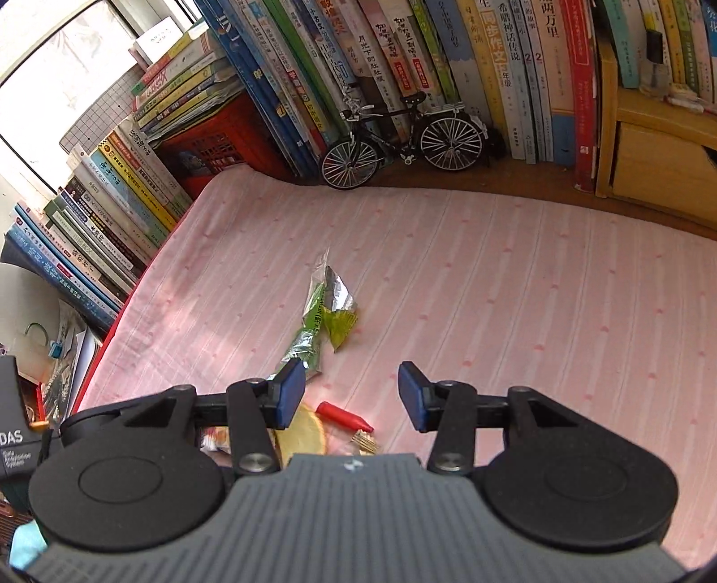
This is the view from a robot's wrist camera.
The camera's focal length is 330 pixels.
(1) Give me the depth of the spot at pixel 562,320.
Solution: about 19.9 centimetres
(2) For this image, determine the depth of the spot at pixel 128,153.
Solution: about 40.1 centimetres
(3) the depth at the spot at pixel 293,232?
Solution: about 36.6 centimetres
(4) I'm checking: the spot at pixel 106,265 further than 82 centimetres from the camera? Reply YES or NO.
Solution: NO
